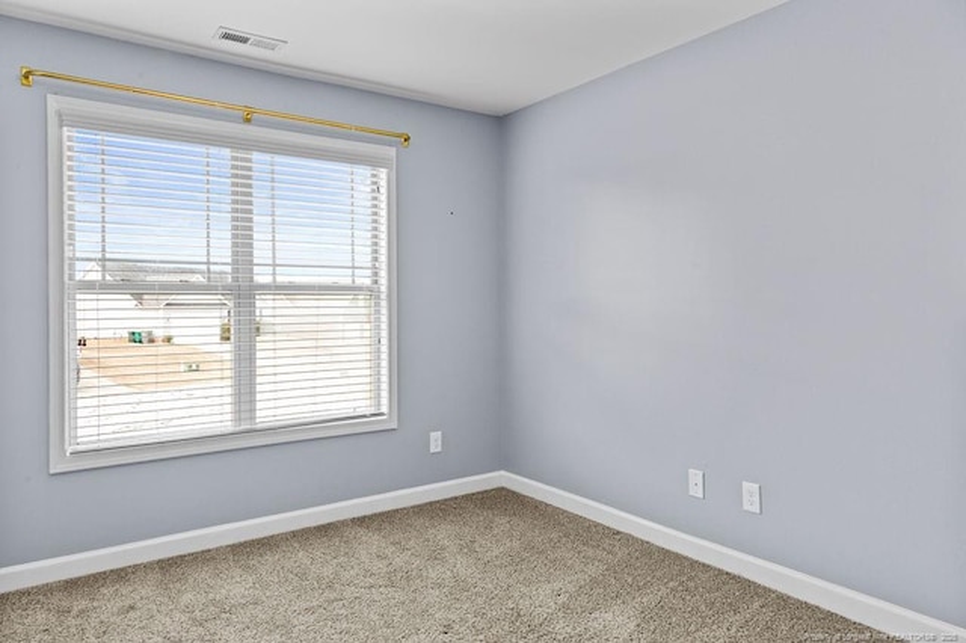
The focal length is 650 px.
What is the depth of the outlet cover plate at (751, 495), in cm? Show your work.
Edges: (751, 482), (751, 513)
Real size ≈ 12.9 cm
Size in the image = 513 − 482 = 31 px
Distance = focal length × real size / size in the image = 650 × 12.9 / 31 = 270.5 cm
